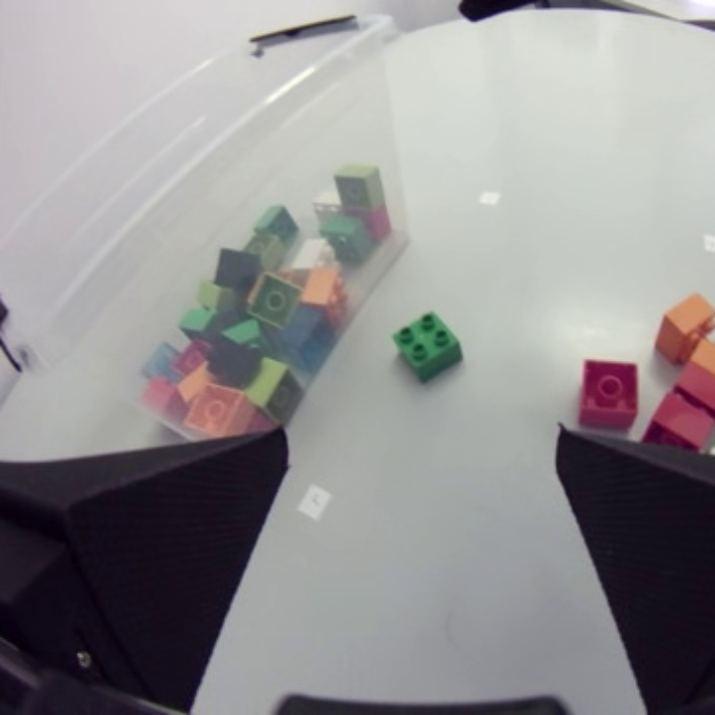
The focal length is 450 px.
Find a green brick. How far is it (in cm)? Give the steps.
Location: (428, 344)
Edges: (413, 321), (444, 370)
Size in the image = √((444 - 413)² + (370 - 321)²) = 58 px
Real size ≈ 3.6 cm
Distance = focal length · real size / size in the image = 450 · 3.6 / 58 = 27.9 cm
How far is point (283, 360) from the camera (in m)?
0.261
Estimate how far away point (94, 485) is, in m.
0.047
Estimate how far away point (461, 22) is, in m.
0.792
